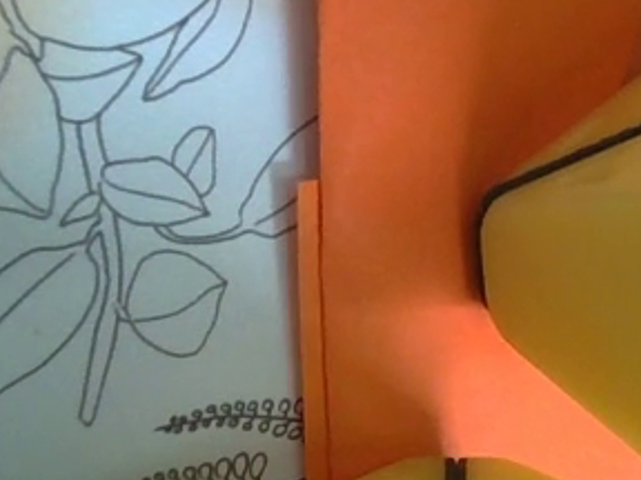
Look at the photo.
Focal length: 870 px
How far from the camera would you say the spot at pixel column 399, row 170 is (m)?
0.085 metres
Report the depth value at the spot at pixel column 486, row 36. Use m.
0.088 metres
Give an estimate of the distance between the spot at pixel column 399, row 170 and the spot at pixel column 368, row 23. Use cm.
1.5 centimetres
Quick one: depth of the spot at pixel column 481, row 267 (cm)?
9.3 centimetres
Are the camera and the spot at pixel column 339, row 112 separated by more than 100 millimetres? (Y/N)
N
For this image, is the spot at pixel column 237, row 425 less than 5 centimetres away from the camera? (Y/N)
N
